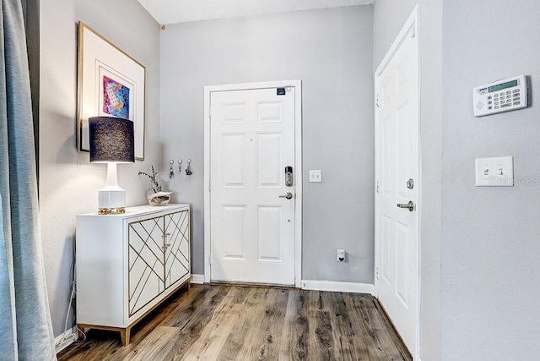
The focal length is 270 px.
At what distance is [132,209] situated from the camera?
82.2 inches

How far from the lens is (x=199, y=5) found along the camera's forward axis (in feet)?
8.11

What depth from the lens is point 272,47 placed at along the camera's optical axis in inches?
102

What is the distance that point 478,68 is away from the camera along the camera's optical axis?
3.64ft

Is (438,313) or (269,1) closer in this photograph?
(438,313)

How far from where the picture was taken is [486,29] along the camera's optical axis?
109cm

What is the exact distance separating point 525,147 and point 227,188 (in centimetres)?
218

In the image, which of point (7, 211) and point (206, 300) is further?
point (206, 300)

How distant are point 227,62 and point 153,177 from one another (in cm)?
135

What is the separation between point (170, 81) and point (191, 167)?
923 millimetres

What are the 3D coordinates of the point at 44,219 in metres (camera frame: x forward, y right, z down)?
(1.56, -1.31, 0.23)

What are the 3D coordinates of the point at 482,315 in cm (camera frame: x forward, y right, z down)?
(111, 88, 56)

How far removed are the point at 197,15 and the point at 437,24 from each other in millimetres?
2234

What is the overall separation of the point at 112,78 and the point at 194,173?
107 centimetres

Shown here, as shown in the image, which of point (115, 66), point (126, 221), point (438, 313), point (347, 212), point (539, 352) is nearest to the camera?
point (539, 352)

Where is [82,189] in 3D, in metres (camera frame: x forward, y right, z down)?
(1.81, -1.27, 0.06)

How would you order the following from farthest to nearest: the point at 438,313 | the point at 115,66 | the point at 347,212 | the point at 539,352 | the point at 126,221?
the point at 347,212
the point at 115,66
the point at 126,221
the point at 438,313
the point at 539,352

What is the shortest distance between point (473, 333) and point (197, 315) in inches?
68.6

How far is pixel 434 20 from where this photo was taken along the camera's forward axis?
4.07 ft

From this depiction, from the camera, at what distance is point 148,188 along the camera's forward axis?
2557 millimetres

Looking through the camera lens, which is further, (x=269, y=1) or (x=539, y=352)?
(x=269, y=1)

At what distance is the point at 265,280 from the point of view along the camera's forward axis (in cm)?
263

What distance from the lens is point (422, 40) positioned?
138cm
